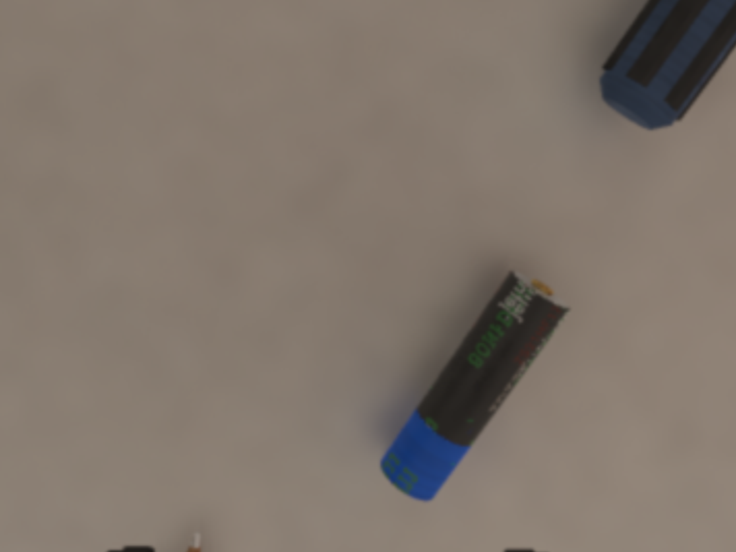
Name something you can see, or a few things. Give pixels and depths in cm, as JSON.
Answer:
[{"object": "battery", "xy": [474, 385], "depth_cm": 18.3}]

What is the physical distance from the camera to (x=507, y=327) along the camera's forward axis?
0.590ft

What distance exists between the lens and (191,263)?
18.7cm

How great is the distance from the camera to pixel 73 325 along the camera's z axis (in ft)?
0.622

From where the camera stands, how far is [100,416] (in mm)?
198

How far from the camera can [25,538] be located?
208 millimetres

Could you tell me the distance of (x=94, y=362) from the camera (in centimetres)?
19.3

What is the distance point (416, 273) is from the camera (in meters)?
0.192

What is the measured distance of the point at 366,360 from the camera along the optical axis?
198mm
